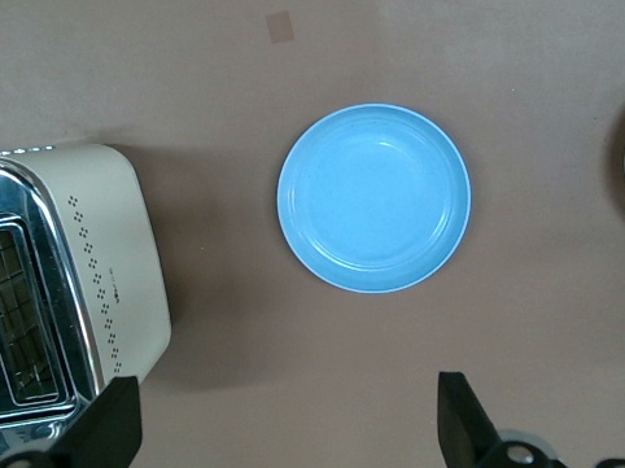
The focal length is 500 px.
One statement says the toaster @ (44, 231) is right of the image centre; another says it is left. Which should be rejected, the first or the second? the first
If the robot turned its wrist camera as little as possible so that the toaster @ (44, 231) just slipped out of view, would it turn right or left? right
